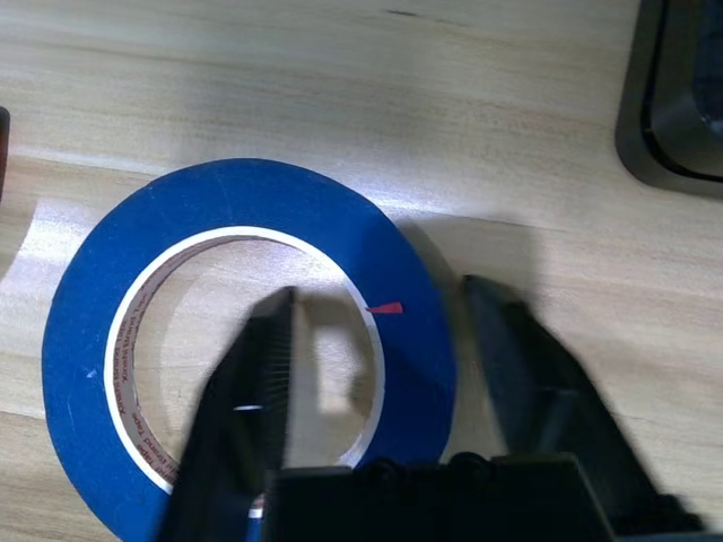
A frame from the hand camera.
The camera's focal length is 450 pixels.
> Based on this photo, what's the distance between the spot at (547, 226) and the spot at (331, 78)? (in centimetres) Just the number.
8.3
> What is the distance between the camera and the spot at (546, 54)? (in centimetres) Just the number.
13.7
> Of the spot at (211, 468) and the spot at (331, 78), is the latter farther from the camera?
yes
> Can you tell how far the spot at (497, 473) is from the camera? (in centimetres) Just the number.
6.5
